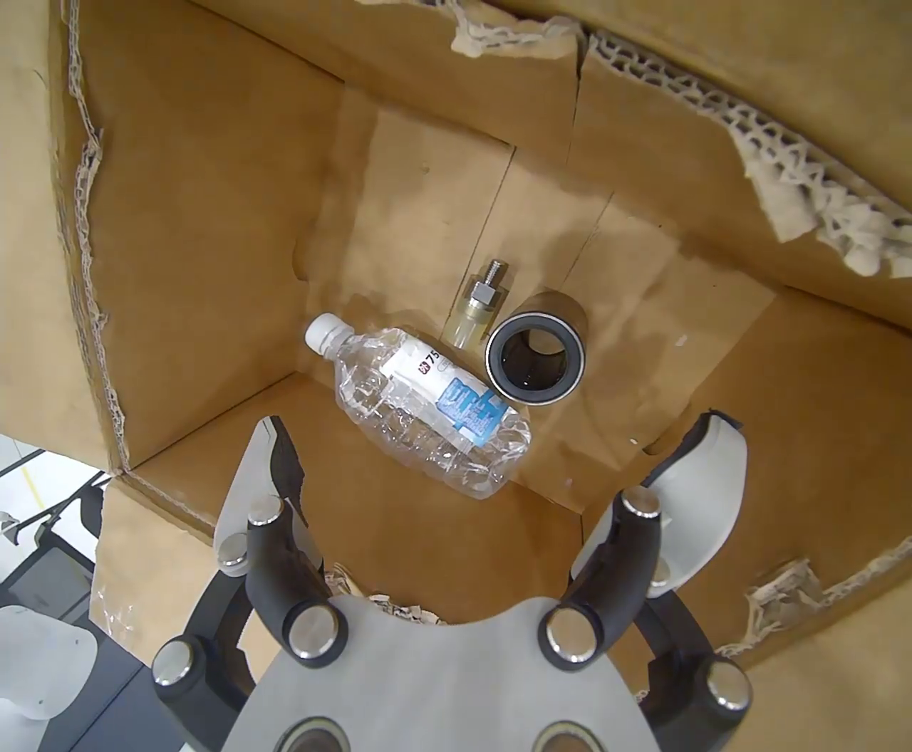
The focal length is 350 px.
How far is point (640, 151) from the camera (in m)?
0.10
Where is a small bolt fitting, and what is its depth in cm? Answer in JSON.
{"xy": [481, 298], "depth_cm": 22.6}
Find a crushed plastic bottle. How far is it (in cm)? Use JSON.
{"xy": [429, 406], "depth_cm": 24.8}
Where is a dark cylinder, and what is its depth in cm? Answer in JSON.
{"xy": [537, 359], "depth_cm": 21.2}
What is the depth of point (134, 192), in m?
0.13
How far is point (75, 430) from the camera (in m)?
0.17
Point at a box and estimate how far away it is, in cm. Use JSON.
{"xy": [178, 285], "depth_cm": 17.0}
